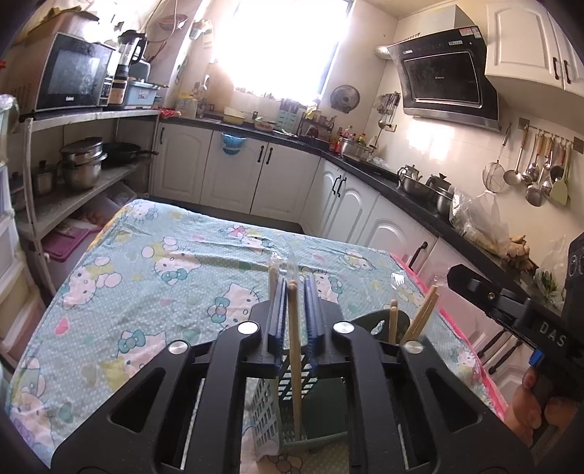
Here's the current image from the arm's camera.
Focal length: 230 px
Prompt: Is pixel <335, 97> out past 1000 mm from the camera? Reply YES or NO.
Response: YES

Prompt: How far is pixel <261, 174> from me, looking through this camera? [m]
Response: Maybe 1.619 m.

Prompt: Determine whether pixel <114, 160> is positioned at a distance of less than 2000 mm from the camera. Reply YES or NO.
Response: YES

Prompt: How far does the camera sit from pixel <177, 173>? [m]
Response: Somewhere near 1.482 m.

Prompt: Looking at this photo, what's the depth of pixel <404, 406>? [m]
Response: Around 0.045 m.

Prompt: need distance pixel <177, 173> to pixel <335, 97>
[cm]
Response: The distance is about 160.5 cm.

